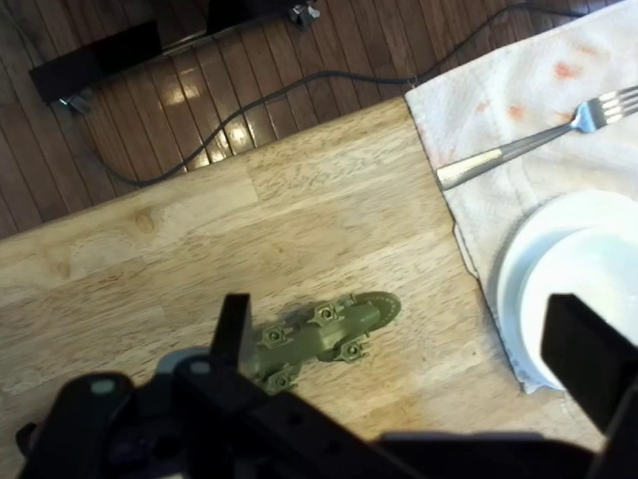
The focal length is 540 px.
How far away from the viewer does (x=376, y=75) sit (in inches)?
56.60

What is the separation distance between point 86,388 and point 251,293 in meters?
0.323

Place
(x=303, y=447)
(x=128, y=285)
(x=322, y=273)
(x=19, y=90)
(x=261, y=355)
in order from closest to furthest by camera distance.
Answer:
(x=303, y=447) < (x=261, y=355) < (x=128, y=285) < (x=322, y=273) < (x=19, y=90)

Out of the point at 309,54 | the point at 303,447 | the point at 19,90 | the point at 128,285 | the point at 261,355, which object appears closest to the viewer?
the point at 303,447

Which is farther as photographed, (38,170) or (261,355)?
(38,170)

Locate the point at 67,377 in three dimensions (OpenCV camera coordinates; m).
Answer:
(-0.189, 0.104, 0.398)

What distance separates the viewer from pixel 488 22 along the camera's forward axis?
1498mm

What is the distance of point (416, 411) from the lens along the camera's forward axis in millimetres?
466

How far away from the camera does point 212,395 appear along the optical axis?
104 millimetres

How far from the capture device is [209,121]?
1.348 meters

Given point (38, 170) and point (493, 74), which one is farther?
point (38, 170)

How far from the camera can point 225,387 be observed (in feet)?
0.352

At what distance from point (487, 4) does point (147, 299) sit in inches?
55.31

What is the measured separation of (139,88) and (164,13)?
33.5cm

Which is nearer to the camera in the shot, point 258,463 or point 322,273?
point 258,463

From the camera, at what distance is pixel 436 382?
468 millimetres

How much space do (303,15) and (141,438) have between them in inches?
53.74

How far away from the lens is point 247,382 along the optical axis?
11.0 cm

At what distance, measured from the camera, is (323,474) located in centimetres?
7.9

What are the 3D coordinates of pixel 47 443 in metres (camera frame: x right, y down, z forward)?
(-0.046, 0.035, 0.090)

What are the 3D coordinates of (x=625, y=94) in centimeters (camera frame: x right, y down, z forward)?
(26.1, -12.3, 47.6)

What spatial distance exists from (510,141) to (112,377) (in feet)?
1.375

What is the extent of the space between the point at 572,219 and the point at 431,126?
14.1 centimetres
